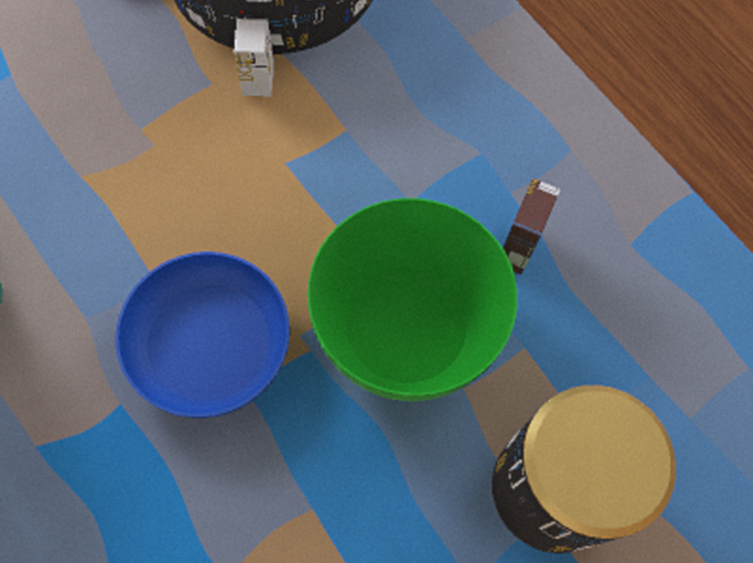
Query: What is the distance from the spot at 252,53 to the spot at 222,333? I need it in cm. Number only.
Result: 18.3
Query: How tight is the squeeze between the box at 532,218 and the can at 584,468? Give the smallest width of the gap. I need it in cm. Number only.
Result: 10.1
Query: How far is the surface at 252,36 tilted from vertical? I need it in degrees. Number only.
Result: 90
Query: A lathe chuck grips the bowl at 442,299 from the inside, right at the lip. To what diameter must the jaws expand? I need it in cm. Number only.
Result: 11.7
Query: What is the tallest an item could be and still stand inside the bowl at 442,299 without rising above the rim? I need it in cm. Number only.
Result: 5.8
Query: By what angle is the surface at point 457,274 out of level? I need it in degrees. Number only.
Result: 54
